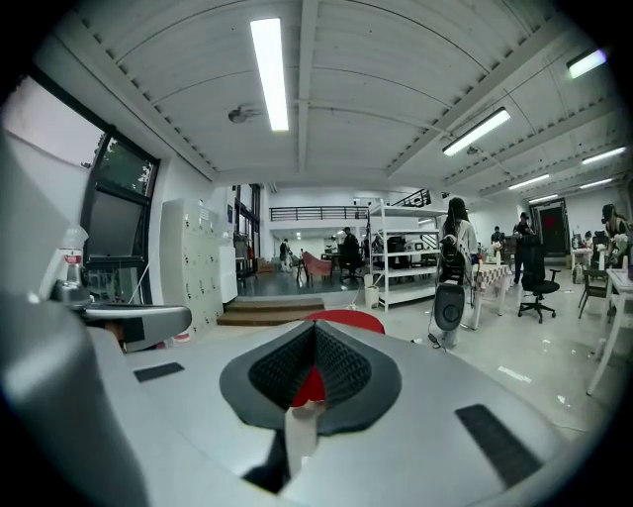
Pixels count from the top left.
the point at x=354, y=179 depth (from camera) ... 300 cm.
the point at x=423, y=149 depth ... 181 cm.
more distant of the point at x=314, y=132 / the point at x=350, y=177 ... The point at x=350, y=177.
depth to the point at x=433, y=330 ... 150 cm.
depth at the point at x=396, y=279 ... 350 cm.
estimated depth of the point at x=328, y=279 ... 414 cm.
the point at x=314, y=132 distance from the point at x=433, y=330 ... 318 cm.
